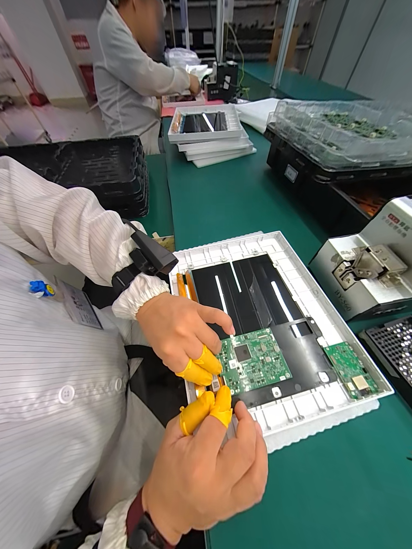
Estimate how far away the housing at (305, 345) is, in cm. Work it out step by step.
Edges: (222, 241), (334, 426)
Physical size ≈ 36.7 cm
Size in the image = √((334 - 222)² + (426 - 241)²) = 216 px
Focal length ≈ 170 px
Depth = focal length × physical size / size in the image = 170 × 36.7 / 216 = 28.9 cm
